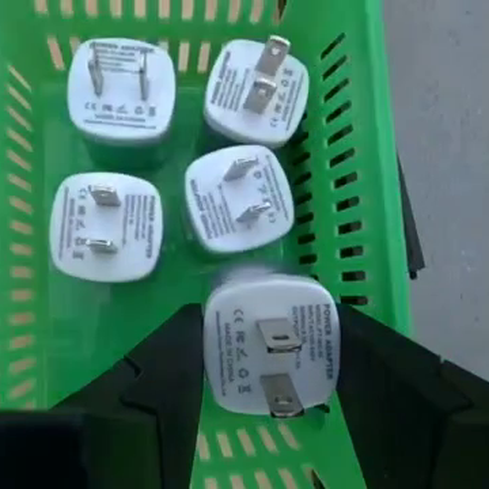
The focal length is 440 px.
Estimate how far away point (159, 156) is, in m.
0.149
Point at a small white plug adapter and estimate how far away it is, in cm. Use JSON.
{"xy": [122, 75], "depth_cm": 12.5}
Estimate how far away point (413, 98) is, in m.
1.025
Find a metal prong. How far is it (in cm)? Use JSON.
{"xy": [280, 393], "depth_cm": 9.1}
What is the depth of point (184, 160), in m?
0.161
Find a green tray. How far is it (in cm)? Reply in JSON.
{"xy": [23, 328], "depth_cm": 13.4}
